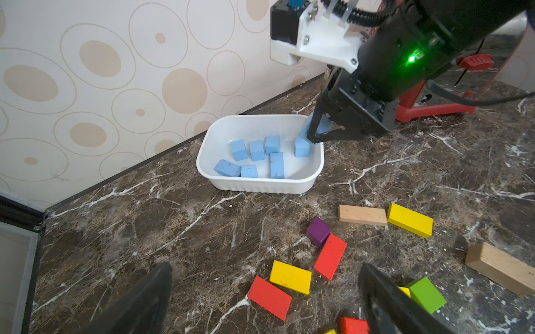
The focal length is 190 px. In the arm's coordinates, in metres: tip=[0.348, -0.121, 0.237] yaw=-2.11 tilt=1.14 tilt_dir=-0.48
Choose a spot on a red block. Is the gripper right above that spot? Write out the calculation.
Red block: at (268, 296)
Going straight down, the gripper lands at: (285, 303)
Offset right in the picture ~ -0.024 m
Offset up in the picture ~ 0.009 m
Picture right, in the arm's axes = (cos(yaw), sin(yaw)) = (cos(-2.11), sin(-2.11)) = (-0.513, -0.858)
Picture up, in the arm's axes = (-sin(yaw), cos(yaw)) = (0.858, -0.513)
Move = offset right * picture right + offset up * picture up = -0.024 * (-0.513, -0.858) + 0.009 * (0.858, -0.513) = (0.020, 0.016) m
New position = tip + move = (0.348, -0.121) + (0.020, 0.016) = (0.368, -0.105) m
Distance to move = sqrt(0.020**2 + 0.016**2) = 0.026 m
Lined up (within 0.02 m)? 0.026 >= 0.02, so no
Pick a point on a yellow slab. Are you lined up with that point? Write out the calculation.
Yellow slab: at (288, 276)
Going straight down, the gripper lands at: (285, 303)
Offset right in the picture ~ 0.007 m
Offset up in the picture ~ 0.032 m
Picture right, in the arm's axes = (cos(yaw), sin(yaw)) = (cos(-2.11), sin(-2.11)) = (-0.513, -0.858)
Picture up, in the arm's axes = (-sin(yaw), cos(yaw)) = (0.858, -0.513)
Move = offset right * picture right + offset up * picture up = 0.007 * (-0.513, -0.858) + 0.032 * (0.858, -0.513) = (0.024, -0.022) m
New position = tip + move = (0.348, -0.121) + (0.024, -0.022) = (0.372, -0.143) m
Distance to move = sqrt(0.024**2 + (-0.022)**2) = 0.033 m
Lined up (within 0.02 m)? 0.033 >= 0.02, so no
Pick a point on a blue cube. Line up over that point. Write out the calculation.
Blue cube: at (257, 145)
Going straight down, the gripper lands at: (285, 303)
Offset right in the picture ~ -0.044 m
Offset up in the picture ~ 0.273 m
Picture right, in the arm's axes = (cos(yaw), sin(yaw)) = (cos(-2.11), sin(-2.11)) = (-0.513, -0.858)
Picture up, in the arm's axes = (-sin(yaw), cos(yaw)) = (0.858, -0.513)
Move = offset right * picture right + offset up * picture up = -0.044 * (-0.513, -0.858) + 0.273 * (0.858, -0.513) = (0.257, -0.102) m
New position = tip + move = (0.348, -0.121) + (0.257, -0.102) = (0.605, -0.223) m
Distance to move = sqrt(0.257**2 + (-0.102)**2) = 0.277 m
Lined up already (within 0.02 m)? 0.277 >= 0.02, so no
